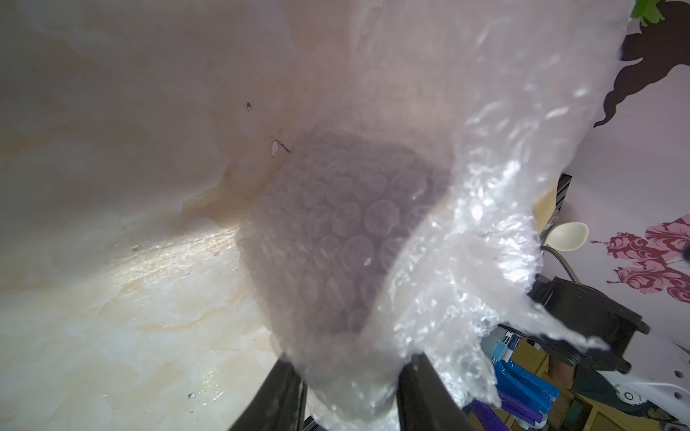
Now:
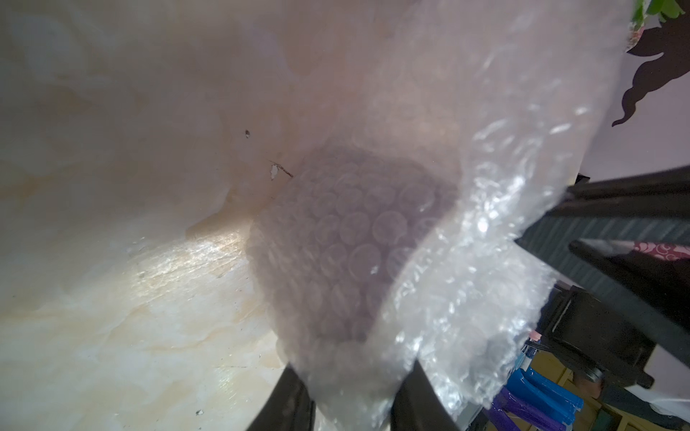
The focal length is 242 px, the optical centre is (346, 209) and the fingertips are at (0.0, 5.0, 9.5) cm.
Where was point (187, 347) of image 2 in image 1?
[181, 327]
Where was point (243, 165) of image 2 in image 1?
[243, 139]
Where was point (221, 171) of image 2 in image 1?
[220, 145]
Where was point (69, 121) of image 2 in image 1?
[62, 78]
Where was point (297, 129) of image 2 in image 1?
[299, 105]
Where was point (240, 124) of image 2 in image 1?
[241, 96]
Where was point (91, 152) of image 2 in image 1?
[85, 113]
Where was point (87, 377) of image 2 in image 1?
[75, 355]
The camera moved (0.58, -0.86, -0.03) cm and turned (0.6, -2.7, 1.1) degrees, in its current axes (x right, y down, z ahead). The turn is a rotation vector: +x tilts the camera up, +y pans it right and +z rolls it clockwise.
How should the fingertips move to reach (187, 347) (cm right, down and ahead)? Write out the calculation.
In image 1: (181, 327)
Lens distortion: small
Corrected for the turn = (181, 327) rotated by (-0.6, 2.7, -1.1) degrees = (199, 330)
Shift in y = 330 − 347 = -17 px
Pixels from centre = 330 − 209 = 121 px
Depth = (focal length × move down − pixels from centre × move ahead) ÷ shift = (242 × (-0.86) − 121 × (-0.03)) ÷ (-17) = (-208.12 − (-3.63)) ÷ (-17) = -204.49 ÷ (-17) = 12.0 cm
Right of the camera ≈ -7.9 cm
Down from the camera ≈ 6.4 cm
Offset = (right, down, depth) − fingertips = (-7.9, 6.4, 12.0) − (0.0, 5.0, 9.5) = (-7.9, 1.4, 2.5) cm
If I closed now, would that point be between the fingertips? no
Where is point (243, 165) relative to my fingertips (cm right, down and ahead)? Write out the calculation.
In image 1: (243, 139)
Lens distortion: small
Corrected for the turn = (243, 139) rotated by (-0.6, 2.7, -1.1) degrees = (255, 145)
Shift in y = 145 − 165 = -20 px
Pixels from centre = 145 − 209 = -64 px
Depth = (focal length × move down − pixels from centre × move ahead) ÷ shift = (242 × (-0.86) − (-64) × (-0.03)) ÷ (-20) = (-208.12 − 1.92) ÷ (-20) = -210.04 ÷ (-20) = 10.5 cm
Right of the camera = (x − centre x) × depth ÷ focal length = (243 − 346) × 10.5 ÷ 242 = -4.5 cm
Down from the camera = (y − centre y) × depth ÷ focal length = (165 − 209) × 10.5 ÷ 242 = -1.9 cm
Offset = (right, down, depth) − fingertips = (-4.5, -1.9, 10.5) − (0.0, 5.0, 9.5) = (-4.5, -6.9, 1.0) cm
If I closed now, would that point be between the fingertips? no
